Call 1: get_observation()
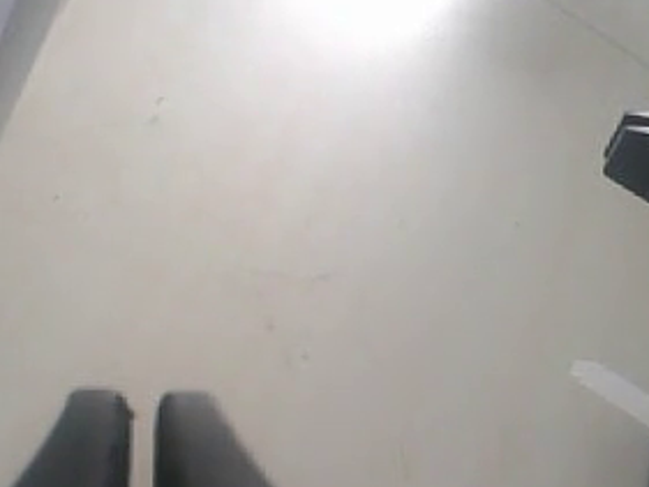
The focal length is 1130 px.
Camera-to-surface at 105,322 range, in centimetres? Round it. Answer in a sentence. The depth at the surface at 105,322 is 48 cm.
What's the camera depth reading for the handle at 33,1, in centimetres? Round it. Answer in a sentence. The handle at 33,1 is at a depth of 33 cm.
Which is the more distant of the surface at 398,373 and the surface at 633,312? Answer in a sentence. Of the surface at 398,373 and the surface at 633,312, the one with the larger depth is the surface at 633,312.
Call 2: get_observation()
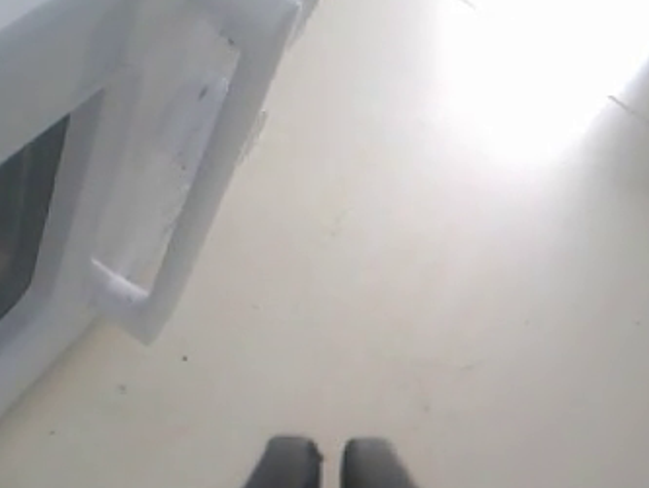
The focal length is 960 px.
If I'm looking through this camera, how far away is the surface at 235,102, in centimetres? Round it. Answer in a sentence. Looking through the camera, the surface at 235,102 is about 34 cm away.
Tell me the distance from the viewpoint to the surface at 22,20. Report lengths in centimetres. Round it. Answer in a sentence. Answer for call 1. The surface at 22,20 lies at roughly 34 cm from the camera.
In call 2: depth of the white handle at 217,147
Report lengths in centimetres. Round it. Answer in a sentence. Relative to the camera, the white handle at 217,147 sits at a depth of 36 cm.
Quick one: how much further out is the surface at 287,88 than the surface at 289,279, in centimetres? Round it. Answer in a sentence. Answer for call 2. From the camera, the surface at 287,88 is more distant than the surface at 289,279 by 11 cm.
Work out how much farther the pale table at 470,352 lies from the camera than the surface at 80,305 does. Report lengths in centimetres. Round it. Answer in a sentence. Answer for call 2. The pale table at 470,352 sits deeper in the scene than the surface at 80,305, by 12 cm.
